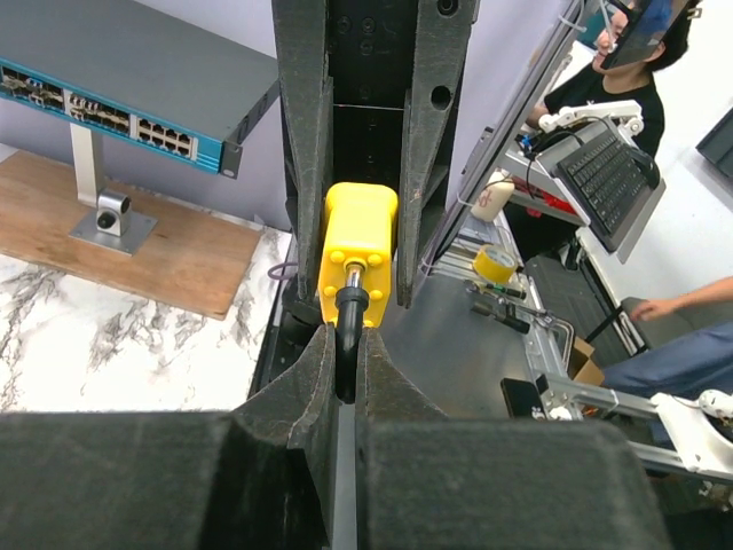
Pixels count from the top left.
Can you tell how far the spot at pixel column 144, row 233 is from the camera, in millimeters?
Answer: Close to 746 mm.
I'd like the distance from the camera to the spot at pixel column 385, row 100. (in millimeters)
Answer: Maybe 199 mm.
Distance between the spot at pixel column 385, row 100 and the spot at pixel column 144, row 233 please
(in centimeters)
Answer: Estimated: 66.8 cm.
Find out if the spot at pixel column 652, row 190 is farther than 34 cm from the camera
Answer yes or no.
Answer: Yes.
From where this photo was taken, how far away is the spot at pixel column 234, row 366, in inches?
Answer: Estimated at 25.7 in.
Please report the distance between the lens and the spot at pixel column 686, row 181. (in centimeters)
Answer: Depth: 239.9 cm.
